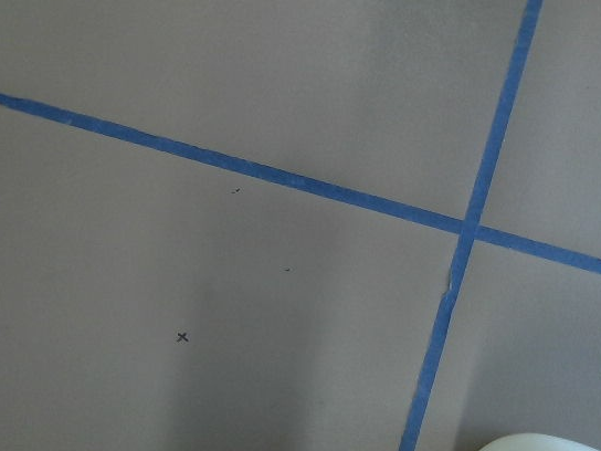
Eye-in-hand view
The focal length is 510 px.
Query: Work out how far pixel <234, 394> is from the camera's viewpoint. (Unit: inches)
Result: 13.8 in.
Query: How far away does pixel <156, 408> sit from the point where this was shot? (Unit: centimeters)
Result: 35.5 cm.
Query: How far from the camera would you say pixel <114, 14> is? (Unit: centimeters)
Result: 36.9 cm.
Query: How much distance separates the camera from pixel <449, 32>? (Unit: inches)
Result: 13.7 in.
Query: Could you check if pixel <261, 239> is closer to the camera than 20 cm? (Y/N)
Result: N.
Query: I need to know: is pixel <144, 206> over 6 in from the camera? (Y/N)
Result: Y.
